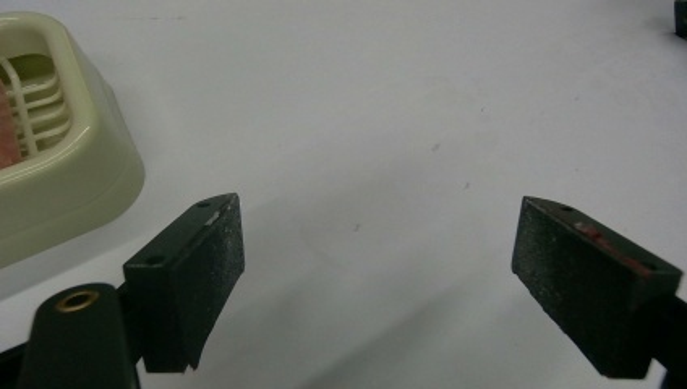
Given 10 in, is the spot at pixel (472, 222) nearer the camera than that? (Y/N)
Y
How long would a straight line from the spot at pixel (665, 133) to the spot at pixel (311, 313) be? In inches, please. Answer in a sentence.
The spot at pixel (665, 133) and the spot at pixel (311, 313) sit about 7.6 in from each other.
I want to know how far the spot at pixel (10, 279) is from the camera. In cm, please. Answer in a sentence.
From the viewpoint of this photo, the spot at pixel (10, 279) is 11.6 cm away.
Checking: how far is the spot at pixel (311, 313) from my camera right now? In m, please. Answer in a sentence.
From where the picture was taken, the spot at pixel (311, 313) is about 0.117 m away.
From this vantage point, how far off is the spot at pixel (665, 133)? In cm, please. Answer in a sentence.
The spot at pixel (665, 133) has a depth from the camera of 17.4 cm.
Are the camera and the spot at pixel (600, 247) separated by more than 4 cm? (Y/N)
Y
